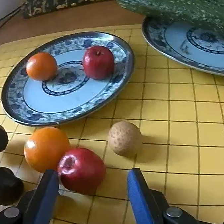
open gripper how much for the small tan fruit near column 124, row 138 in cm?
Roughly 2.4 centimetres.
